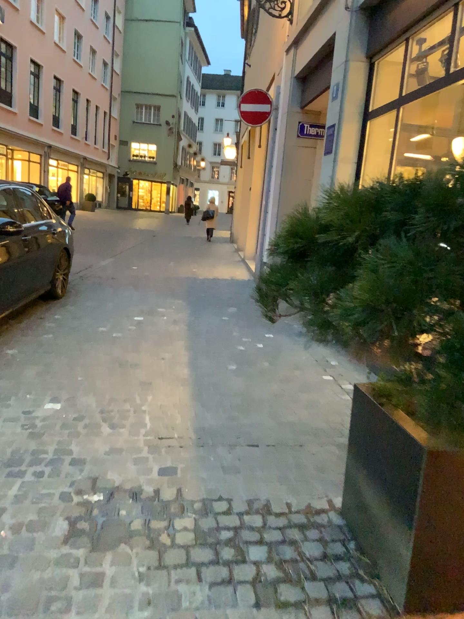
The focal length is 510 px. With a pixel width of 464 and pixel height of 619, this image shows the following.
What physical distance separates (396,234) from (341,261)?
0.19 m

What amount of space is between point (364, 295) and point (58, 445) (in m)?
1.94

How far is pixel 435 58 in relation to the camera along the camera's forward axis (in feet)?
12.5

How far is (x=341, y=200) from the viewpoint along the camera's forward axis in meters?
1.73

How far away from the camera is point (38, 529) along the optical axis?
6.50ft

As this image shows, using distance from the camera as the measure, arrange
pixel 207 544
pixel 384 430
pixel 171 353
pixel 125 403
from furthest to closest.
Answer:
1. pixel 171 353
2. pixel 125 403
3. pixel 207 544
4. pixel 384 430

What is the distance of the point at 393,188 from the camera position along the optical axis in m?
1.60

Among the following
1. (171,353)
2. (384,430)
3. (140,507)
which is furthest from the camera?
(171,353)

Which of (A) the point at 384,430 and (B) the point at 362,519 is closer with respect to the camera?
(A) the point at 384,430

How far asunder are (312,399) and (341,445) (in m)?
0.71

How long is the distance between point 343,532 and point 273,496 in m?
0.36

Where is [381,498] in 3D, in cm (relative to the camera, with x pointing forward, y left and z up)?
(181, -53, -69)

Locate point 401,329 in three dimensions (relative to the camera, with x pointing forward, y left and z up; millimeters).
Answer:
(1390, -461, -71)

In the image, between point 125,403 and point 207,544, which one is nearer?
point 207,544

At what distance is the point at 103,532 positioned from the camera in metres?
2.00

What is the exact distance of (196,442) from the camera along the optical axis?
9.15 ft

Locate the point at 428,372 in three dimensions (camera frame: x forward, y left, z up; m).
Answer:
(1.33, -0.51, -0.18)

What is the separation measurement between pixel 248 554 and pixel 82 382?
2.05 meters

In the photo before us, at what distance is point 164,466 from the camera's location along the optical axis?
251 centimetres

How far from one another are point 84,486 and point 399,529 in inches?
53.5

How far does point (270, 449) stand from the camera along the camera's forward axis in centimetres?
276

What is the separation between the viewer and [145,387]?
11.8 ft
